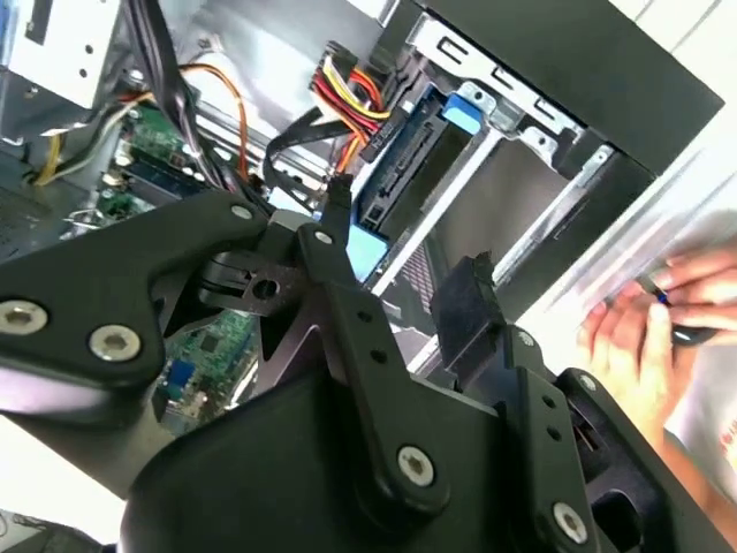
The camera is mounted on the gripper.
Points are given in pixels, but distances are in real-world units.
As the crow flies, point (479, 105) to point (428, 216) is 5.6 cm.
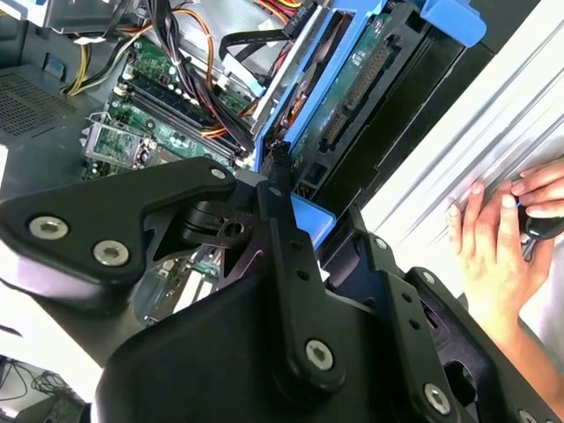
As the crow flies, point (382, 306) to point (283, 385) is 4.0 cm.
